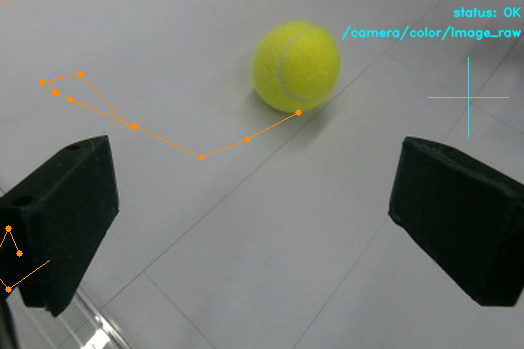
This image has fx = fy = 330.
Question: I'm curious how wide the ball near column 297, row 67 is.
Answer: 64 mm.

